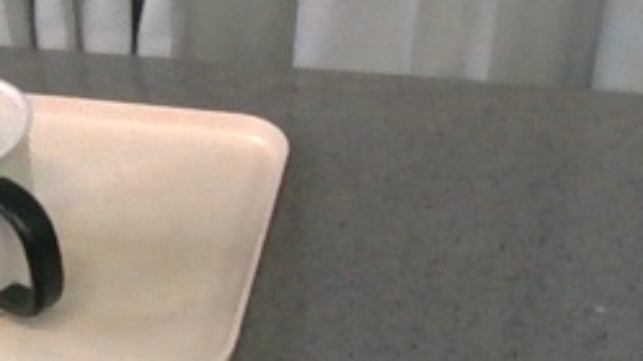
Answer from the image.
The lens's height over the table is 31.1 cm.
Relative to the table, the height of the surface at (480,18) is 4.8 cm.
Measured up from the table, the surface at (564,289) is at 0.0 cm.
